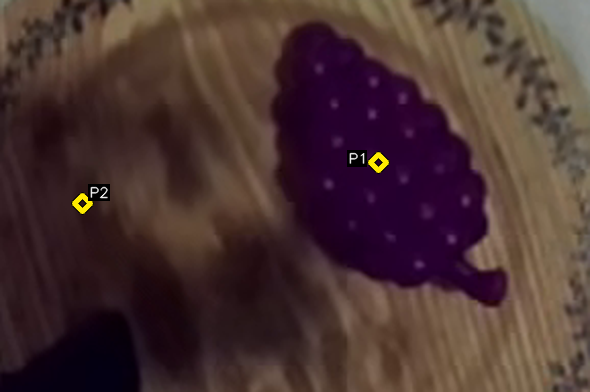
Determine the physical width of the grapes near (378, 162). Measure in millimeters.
84 mm

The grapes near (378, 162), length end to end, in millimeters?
148 mm

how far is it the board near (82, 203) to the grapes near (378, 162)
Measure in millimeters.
141 mm

